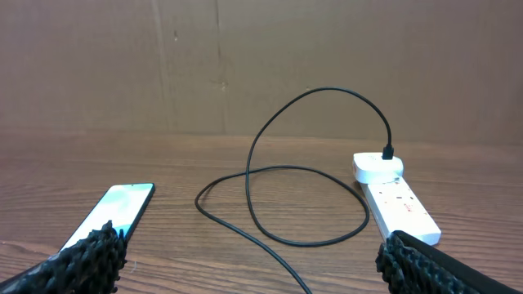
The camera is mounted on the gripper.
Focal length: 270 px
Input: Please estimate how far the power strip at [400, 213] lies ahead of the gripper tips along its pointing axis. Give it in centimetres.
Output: Around 20.1 cm
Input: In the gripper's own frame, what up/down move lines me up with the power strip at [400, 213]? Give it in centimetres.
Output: 14.8 cm down
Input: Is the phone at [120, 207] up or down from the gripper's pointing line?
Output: Down
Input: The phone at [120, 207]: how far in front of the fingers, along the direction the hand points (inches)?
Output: Around 9.7 in
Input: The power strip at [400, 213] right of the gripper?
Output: Yep
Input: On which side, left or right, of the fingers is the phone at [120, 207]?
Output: Left
